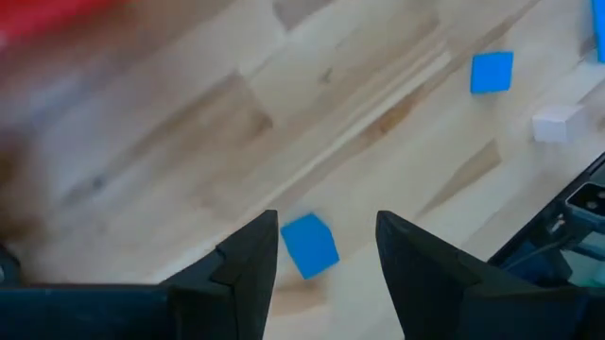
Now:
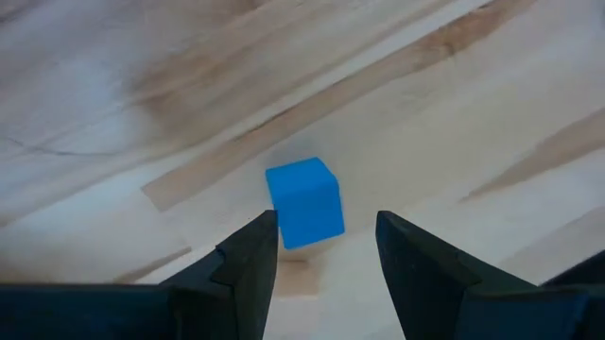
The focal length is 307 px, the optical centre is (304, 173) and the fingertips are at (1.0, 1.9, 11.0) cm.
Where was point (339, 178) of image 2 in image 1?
[329, 224]
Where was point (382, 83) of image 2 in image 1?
[346, 159]
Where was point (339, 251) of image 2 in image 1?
[338, 272]
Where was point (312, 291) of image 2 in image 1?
[322, 304]
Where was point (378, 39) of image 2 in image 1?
[339, 134]
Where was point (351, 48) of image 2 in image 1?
[324, 143]
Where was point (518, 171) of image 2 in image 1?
[446, 192]
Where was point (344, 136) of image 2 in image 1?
[328, 196]
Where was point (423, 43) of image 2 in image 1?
[366, 131]
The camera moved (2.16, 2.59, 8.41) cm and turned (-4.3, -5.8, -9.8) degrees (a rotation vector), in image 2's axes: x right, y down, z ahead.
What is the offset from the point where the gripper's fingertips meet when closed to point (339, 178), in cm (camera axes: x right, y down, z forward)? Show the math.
In image 1: (329, 224)
Lens distortion: small
With the camera's turn undone = (329, 224) rotated by (4.3, 5.8, 9.8) degrees = (353, 207)
Shift in y = 207 − 178 = 29 px
Pixels from centre = 207 − 173 = 34 px
Depth = (focal length × move down − pixels from centre × move ahead) / shift = (307 × 2.59 − 34 × 8.41) / 29 = (795.13 − 285.94) / 29 = 509.19 / 29 = 17.6 cm
Right of the camera = (x − centre x) × depth / focal length = (339 − 304) × 17.6 / 307 = 2.0 cm
Down from the camera = (y − centre y) × depth / focal length = (178 − 173) × 17.6 / 307 = 0.3 cm
From the fingertips = (right, down, depth) − fingertips = (2.0, 0.3, 17.6) − (1.0, 1.9, 11.0) = (1.0, -1.6, 6.6) cm
If I closed now, would that point be between the fingertips? no
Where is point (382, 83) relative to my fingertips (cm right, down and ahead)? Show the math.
In image 1: (346, 159)
Lens distortion: small
With the camera's turn undone = (346, 159) rotated by (4.3, 5.8, 9.8) degrees = (382, 146)
Shift in y = 146 − 83 = 63 px
Pixels from centre = 146 − 173 = -27 px
Depth = (focal length × move down − pixels from centre × move ahead) / shift = (307 × 2.59 − (-27) × 8.41) / 63 = (795.13 − (-227.07)) / 63 = 1022.2 / 63 = 16.2 cm
Right of the camera = (x − centre x) × depth / focal length = (382 − 304) × 16.2 / 307 = 4.1 cm
Down from the camera = (y − centre y) × depth / focal length = (83 − 173) × 16.2 / 307 = -4.7 cm
From the fingertips = (right, down, depth) − fingertips = (4.1, -4.7, 16.2) − (1.0, 1.9, 11.0) = (3.1, -6.6, 5.2) cm
If I closed now, would that point be between the fingertips? no
